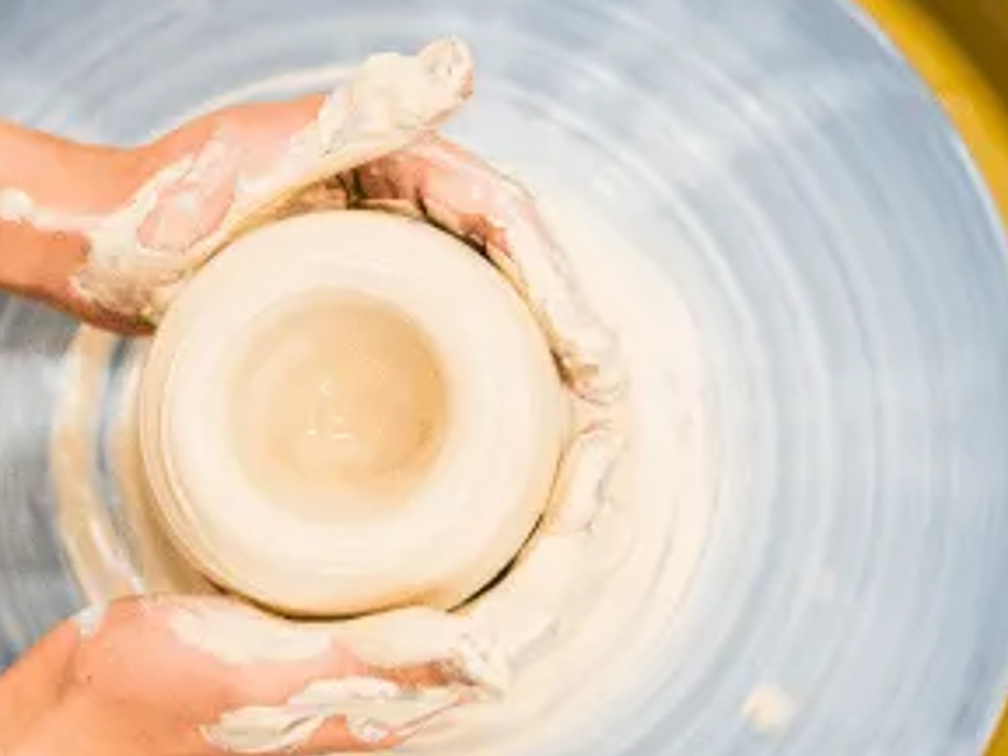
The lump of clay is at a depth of 69.4 cm.
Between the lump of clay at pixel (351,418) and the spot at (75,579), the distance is 11.8 cm.
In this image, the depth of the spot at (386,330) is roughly 67.5 cm.
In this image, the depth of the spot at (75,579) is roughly 75.9 cm.
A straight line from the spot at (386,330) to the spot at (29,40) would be 18.2 cm long.
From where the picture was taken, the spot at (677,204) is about 75.2 cm away.
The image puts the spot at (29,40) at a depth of 78.1 cm.
